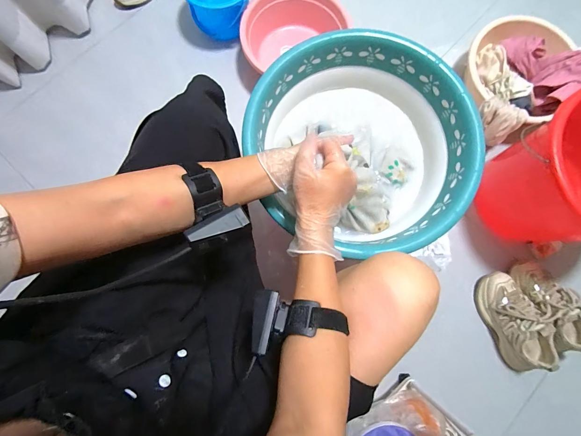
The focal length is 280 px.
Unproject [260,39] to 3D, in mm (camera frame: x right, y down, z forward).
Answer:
(-95, -568, 907)

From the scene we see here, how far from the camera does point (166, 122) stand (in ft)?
1.178

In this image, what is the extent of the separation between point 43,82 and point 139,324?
949 mm

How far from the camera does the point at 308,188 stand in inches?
13.34

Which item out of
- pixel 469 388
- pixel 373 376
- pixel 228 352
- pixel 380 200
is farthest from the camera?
pixel 469 388

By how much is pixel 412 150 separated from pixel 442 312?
61.8cm

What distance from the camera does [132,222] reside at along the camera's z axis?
28.7 cm

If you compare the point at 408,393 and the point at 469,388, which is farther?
the point at 469,388

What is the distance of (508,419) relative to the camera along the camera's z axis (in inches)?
29.14

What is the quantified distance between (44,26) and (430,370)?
1578 millimetres

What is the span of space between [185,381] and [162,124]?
335 mm

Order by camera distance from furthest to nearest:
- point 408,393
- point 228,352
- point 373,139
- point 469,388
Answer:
1. point 469,388
2. point 408,393
3. point 373,139
4. point 228,352

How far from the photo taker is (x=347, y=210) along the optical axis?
1.518 ft

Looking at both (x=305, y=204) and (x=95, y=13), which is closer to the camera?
(x=305, y=204)

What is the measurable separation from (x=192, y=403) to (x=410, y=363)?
31.44 inches

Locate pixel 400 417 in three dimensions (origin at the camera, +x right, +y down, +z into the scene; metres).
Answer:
(0.250, 0.453, 0.648)

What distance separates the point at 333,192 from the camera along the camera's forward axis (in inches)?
13.31

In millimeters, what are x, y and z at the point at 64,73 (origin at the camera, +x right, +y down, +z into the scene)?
(-707, -451, 890)

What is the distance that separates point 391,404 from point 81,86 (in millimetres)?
1274

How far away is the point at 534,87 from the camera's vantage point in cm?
84.5

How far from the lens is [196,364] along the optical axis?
1.298 ft

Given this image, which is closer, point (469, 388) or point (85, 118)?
point (469, 388)

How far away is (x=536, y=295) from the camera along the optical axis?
0.749 m
